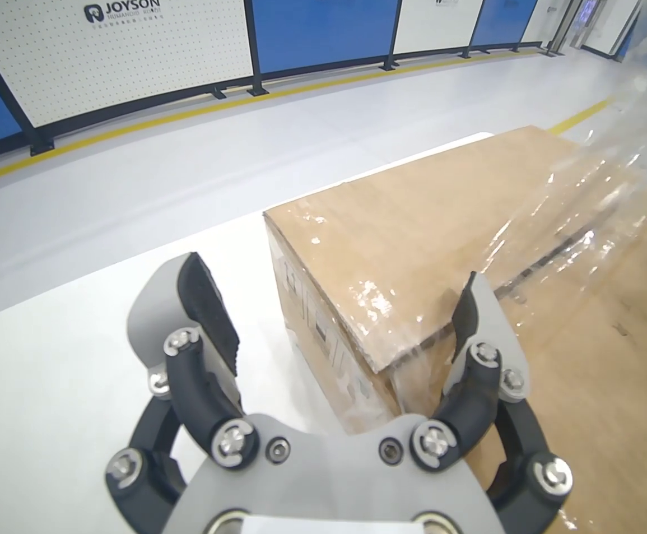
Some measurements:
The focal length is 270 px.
1. The spot at pixel (539, 242) further away than the spot at pixel (106, 97)? Answer yes or no.
No
2. Estimate how far from the lens the spot at pixel (177, 46) is. Round it.
1.6 m
3. Distance, the spot at pixel (77, 192) to the spot at pixel (377, 105)? Round it.
2.0 m
